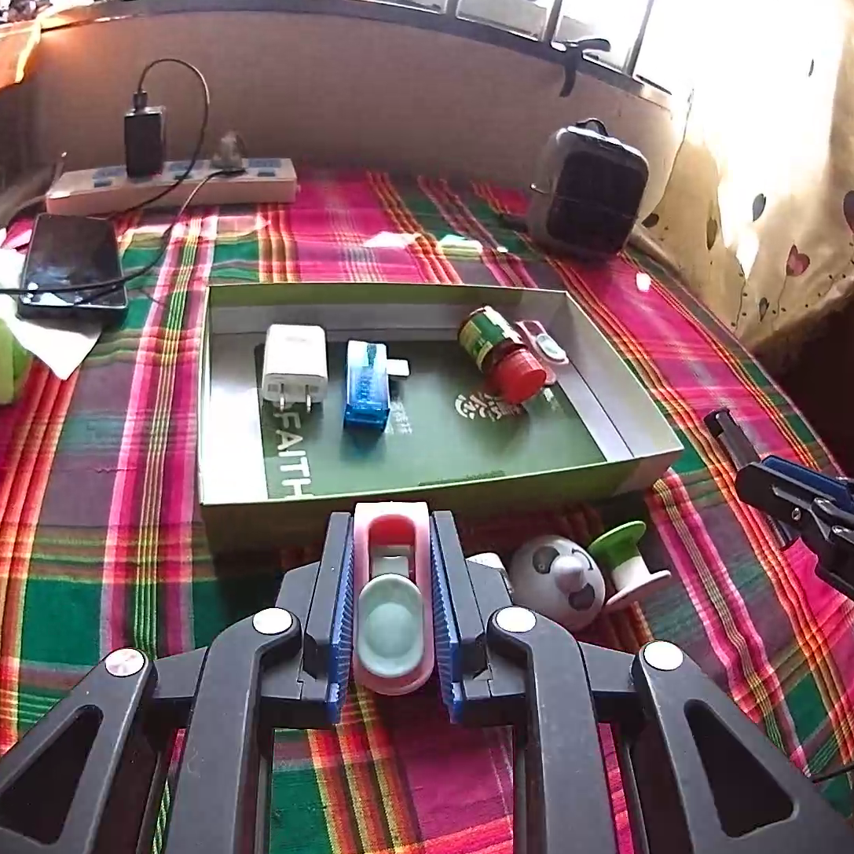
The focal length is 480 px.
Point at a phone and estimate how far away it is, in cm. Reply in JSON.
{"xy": [71, 249], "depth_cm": 29.1}
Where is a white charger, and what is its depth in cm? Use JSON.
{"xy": [293, 376], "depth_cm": 23.6}
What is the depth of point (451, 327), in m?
0.313
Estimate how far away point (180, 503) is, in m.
0.196
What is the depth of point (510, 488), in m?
0.198
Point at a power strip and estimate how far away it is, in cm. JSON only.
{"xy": [88, 192], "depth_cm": 36.2}
